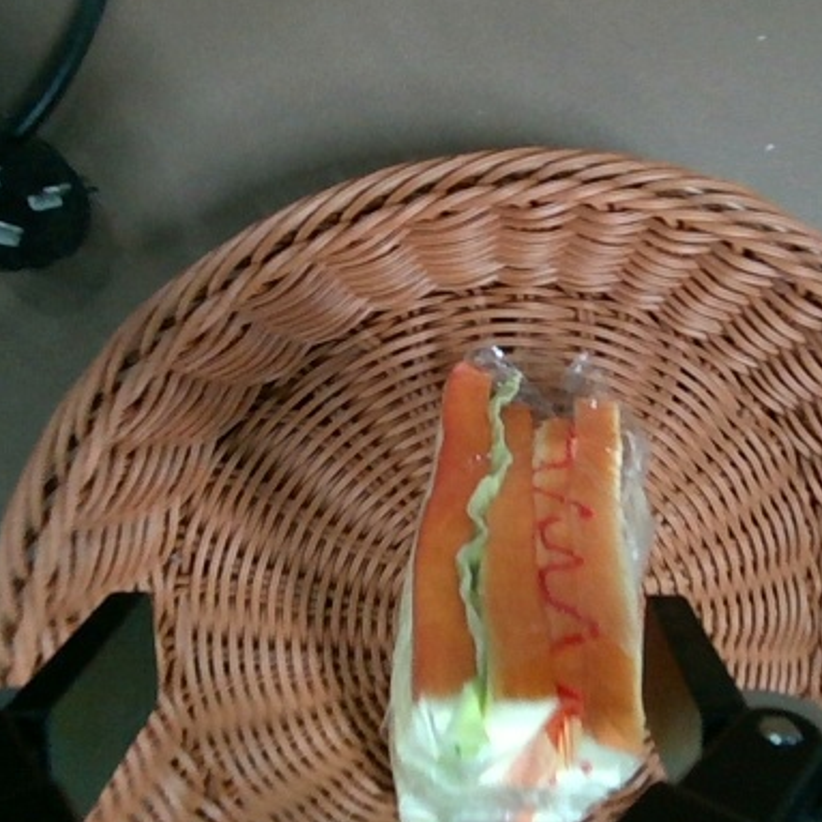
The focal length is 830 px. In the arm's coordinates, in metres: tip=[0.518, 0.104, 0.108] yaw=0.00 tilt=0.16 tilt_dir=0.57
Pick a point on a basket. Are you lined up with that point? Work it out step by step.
Basket: pixel (204, 376)
Where the gripper would land: (397, 565)
Offset right in the picture ≈ -0.050 m
Offset up in the picture ≈ 0.038 m
Picture right, in the arm's axes = (cos(yaw), sin(yaw)) = (cos(0.00), sin(0.00)) = (1.000, 0.000)
Picture up, in the arm's axes = (-sin(yaw), cos(yaw)) = (0.000, 1.000)
Move = offset right × picture right + offset up × picture up = -0.050 × (1.000, 0.000) + 0.038 × (0.000, 1.000) = (-0.050, 0.038) m
Target = tip + move = (0.518, 0.104) + (-0.050, 0.038) = (0.468, 0.142) m
Distance to move = √((-0.050)² + 0.038²) = 0.063 m
Lined up (within 0.02 m)? 0.063 ≥ 0.02, so no
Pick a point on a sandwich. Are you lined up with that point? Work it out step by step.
Sandwich: pixel (524, 591)
Where the gripper would land: (397, 565)
Offset right in the picture ≈ 0.025 m
Offset up in the picture ≈ -0.001 m
Picture right, in the arm's axes = (cos(yaw), sin(yaw)) = (cos(0.00), sin(0.00)) = (1.000, 0.000)
Picture up, in the arm's axes = (-sin(yaw), cos(yaw)) = (0.000, 1.000)
Move = offset right × picture right + offset up × picture up = 0.025 × (1.000, 0.000) + (-0.001) × (0.000, 1.000) = (0.025, -0.001) m
Target = tip + move = (0.518, 0.104) + (0.025, -0.001) = (0.543, 0.103) m
Distance to move = √(0.025² + (-0.001)²) = 0.025 m
Lined up (within 0.02 m)? 0.025 ≥ 0.02, so no
